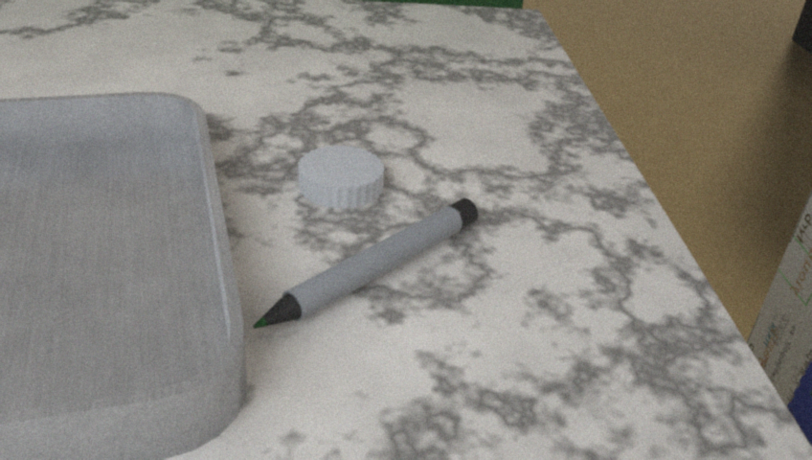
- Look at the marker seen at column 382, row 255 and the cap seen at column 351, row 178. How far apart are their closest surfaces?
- 3.9 cm
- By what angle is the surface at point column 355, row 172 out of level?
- 0°
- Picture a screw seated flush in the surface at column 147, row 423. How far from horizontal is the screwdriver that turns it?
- 0°
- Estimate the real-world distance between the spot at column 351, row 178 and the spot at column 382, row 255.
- 7.0 cm
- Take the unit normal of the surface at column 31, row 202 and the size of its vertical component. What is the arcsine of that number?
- 90°
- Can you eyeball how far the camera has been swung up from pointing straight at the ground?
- 56°
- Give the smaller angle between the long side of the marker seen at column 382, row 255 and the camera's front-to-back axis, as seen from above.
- 41°
